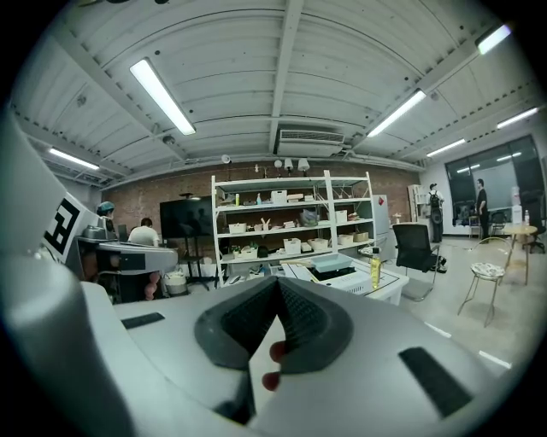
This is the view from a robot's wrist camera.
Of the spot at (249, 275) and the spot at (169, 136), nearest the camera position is the spot at (169, 136).
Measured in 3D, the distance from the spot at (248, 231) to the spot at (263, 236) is 2.0 feet.
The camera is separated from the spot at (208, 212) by 7.4 feet.
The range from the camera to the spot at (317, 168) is 9.7 feet.
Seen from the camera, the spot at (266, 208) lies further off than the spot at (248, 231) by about 1.7 feet.
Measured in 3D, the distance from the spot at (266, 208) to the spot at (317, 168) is 5.2 feet.
